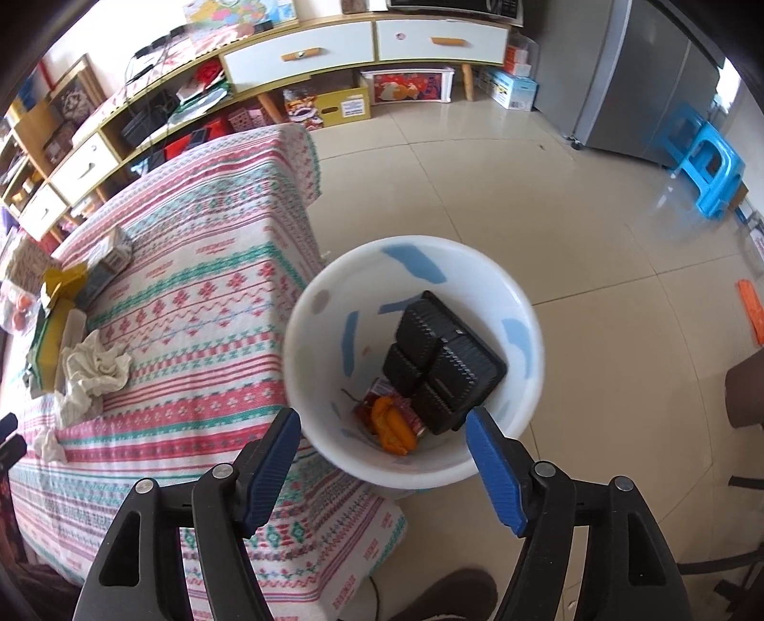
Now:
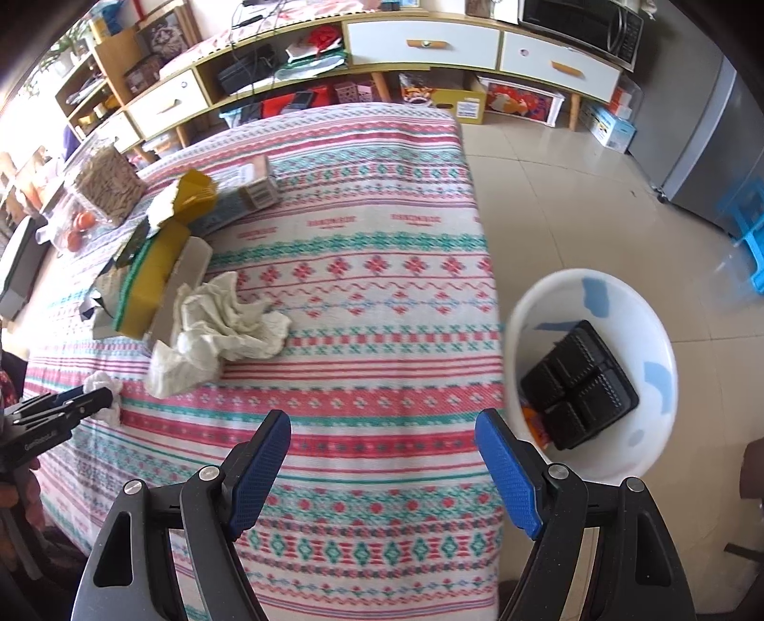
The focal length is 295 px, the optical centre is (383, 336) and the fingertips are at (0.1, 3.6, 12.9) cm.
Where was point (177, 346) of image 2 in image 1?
[67, 392]
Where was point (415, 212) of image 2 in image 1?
[216, 241]
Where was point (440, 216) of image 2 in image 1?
[236, 236]
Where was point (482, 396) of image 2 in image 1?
[254, 395]
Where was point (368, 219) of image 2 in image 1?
[180, 259]
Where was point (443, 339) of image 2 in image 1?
[223, 350]
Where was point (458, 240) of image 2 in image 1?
[245, 255]
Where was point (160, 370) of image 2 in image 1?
[58, 411]
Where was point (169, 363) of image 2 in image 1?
[61, 404]
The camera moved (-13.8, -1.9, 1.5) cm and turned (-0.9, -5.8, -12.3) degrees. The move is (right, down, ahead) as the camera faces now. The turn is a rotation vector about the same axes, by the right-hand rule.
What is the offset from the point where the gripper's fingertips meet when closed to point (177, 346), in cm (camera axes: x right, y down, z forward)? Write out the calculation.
In image 1: (67, 392)
Lens distortion: too large to triangulate
Depth ≈ 15.1 cm
Right of the camera ≈ -12.8 cm
Down from the camera ≈ 0.6 cm
From the fingertips = (right, down, depth) - fingertips = (-12.8, 0.6, 15.1) - (0.1, 3.6, 12.9) = (-12.9, -3.0, 2.2) cm
Between the fingers? no
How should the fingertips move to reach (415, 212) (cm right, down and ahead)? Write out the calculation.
In image 1: (216, 241)
Lens distortion: too large to triangulate
Depth ≈ 23.3 cm
Right of the camera ≈ 2.7 cm
Down from the camera ≈ -10.4 cm
From the fingertips = (right, down, depth) - fingertips = (2.7, -10.4, 23.3) - (0.1, 3.6, 12.9) = (2.6, -14.0, 10.4) cm
Between the fingers? no
